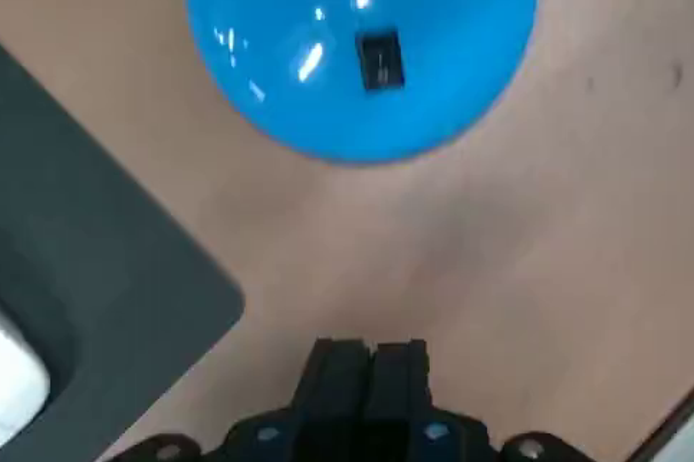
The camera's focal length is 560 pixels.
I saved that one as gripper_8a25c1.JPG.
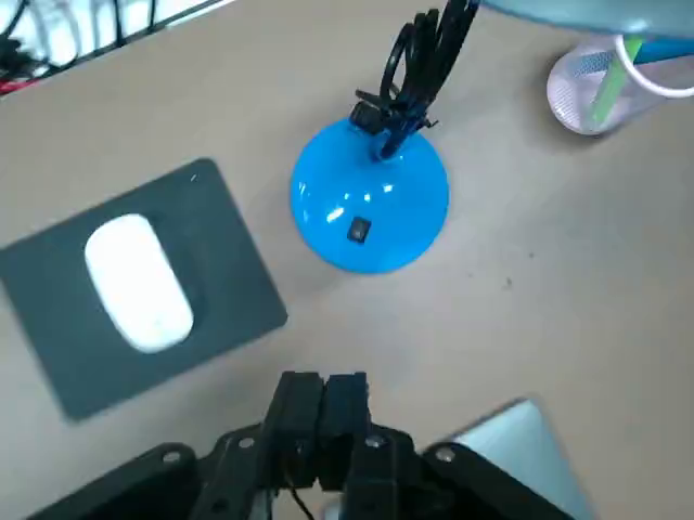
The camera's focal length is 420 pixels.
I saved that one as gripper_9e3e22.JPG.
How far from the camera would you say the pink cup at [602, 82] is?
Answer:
about 12.9 in
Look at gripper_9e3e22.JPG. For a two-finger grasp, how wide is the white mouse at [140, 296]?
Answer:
about 2.3 in
